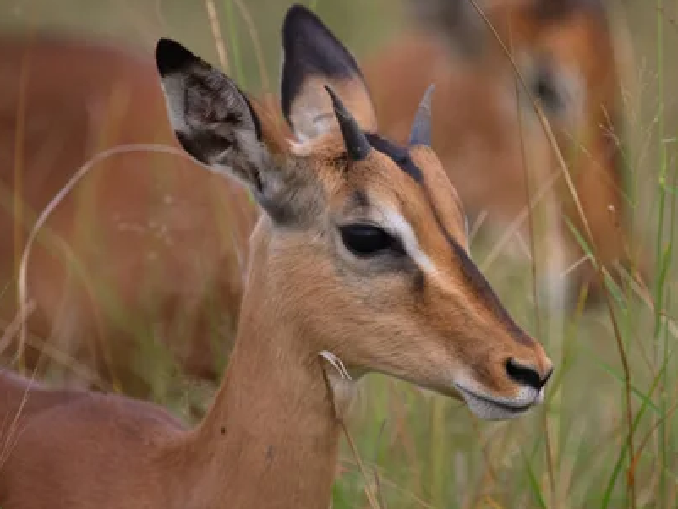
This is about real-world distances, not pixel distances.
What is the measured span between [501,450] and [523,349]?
2928mm

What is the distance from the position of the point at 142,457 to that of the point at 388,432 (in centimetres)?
279

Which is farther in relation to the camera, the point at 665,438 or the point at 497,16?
the point at 497,16

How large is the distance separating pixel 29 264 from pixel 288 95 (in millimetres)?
4294

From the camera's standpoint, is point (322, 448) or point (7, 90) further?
point (7, 90)

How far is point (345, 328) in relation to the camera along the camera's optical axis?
6.76 m

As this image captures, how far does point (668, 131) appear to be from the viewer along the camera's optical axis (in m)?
18.1

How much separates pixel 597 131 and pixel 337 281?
27.6 ft

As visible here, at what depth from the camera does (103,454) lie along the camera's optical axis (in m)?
7.18

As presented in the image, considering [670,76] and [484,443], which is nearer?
[484,443]

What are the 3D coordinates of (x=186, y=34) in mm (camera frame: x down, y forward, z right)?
(-1386, 20735, -960)

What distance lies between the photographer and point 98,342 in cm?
1140

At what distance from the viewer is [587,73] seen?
51.7 feet

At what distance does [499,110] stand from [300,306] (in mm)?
10101

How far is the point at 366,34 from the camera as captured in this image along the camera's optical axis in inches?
762

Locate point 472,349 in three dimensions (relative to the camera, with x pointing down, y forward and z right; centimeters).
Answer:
(18, 642, 26)

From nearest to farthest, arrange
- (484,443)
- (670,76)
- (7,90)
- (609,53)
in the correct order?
(484,443) < (7,90) < (609,53) < (670,76)

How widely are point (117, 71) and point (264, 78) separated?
4.64 m

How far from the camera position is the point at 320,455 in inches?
273

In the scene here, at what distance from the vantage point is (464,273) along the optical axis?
21.7 ft

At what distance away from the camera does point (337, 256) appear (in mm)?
6821

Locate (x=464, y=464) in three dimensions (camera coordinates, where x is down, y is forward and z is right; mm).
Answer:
(629, 9853, 375)

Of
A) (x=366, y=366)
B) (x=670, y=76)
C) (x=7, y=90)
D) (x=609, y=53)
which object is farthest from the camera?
(x=670, y=76)
